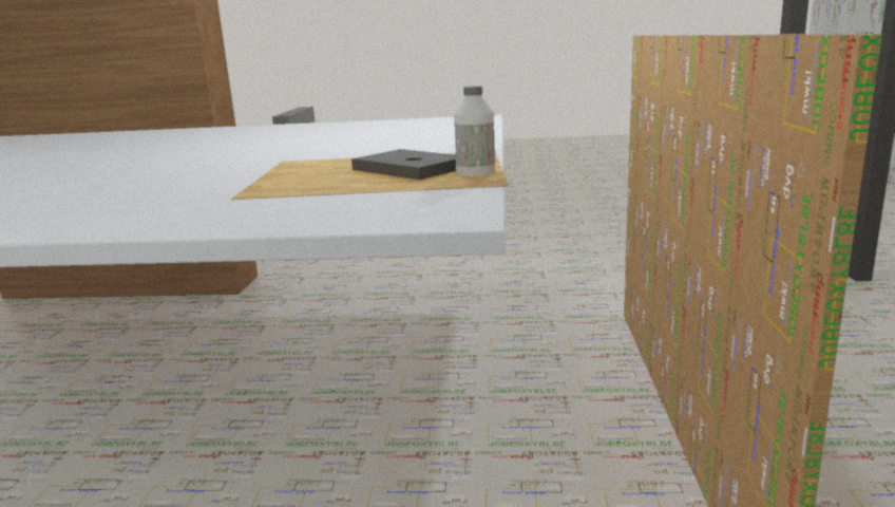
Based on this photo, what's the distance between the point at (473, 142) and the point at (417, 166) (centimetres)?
9.5

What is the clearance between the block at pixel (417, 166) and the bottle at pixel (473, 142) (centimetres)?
0.6

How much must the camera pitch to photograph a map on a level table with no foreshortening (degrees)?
72

